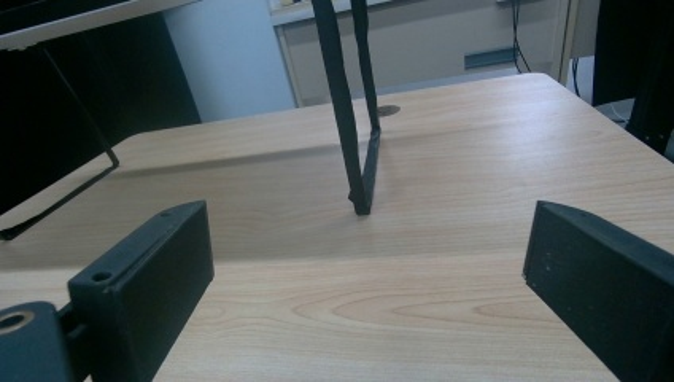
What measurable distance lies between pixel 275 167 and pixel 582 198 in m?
0.306

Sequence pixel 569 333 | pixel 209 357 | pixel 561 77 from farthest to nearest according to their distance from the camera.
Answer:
pixel 561 77
pixel 209 357
pixel 569 333

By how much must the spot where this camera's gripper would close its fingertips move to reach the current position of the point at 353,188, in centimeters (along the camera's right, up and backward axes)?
(0.4, 0.8, -15.6)

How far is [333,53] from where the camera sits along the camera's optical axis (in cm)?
21.0

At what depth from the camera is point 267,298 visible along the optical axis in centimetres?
22.8

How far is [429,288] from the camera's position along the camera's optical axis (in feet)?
0.681

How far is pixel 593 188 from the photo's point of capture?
258 mm

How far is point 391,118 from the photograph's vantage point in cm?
48.6

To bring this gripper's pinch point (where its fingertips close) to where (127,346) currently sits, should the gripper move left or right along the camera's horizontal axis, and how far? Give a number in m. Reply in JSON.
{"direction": "left", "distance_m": 0.045}

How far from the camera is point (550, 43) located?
56.52 inches

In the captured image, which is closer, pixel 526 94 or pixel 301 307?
pixel 301 307

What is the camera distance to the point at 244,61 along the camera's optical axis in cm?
174.2

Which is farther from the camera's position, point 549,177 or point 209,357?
point 549,177

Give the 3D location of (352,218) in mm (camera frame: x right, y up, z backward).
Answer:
(13, -23, -289)

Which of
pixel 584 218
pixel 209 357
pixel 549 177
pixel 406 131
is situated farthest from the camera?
pixel 406 131

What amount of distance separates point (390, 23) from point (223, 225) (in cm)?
147.2

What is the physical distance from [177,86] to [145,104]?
0.170m

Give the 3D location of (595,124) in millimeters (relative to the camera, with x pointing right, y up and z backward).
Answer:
(260, 66, -345)

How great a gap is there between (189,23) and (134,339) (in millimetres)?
1968

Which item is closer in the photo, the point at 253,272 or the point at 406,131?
the point at 253,272

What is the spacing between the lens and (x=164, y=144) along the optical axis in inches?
24.27

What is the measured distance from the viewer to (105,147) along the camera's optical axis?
23.11 inches

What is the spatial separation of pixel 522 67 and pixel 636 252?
1712 millimetres

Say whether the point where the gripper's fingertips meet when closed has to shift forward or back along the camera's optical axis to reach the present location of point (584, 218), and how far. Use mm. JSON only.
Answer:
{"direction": "back", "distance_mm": 33}

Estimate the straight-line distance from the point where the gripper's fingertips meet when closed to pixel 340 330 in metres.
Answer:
0.110

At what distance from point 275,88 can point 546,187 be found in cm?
167.2

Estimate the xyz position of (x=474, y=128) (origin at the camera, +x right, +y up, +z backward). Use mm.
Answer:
(159, 72, -399)
